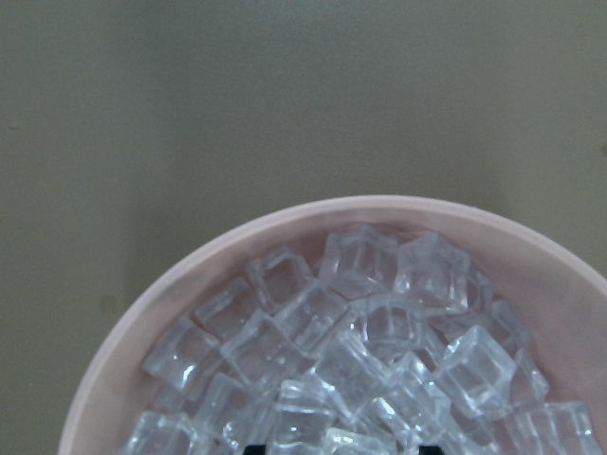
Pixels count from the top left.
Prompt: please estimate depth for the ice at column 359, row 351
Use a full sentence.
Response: The distance from the camera to the ice at column 359, row 351 is 17cm.

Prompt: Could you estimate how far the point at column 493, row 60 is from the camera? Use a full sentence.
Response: From the lens, the point at column 493, row 60 is about 22cm away.

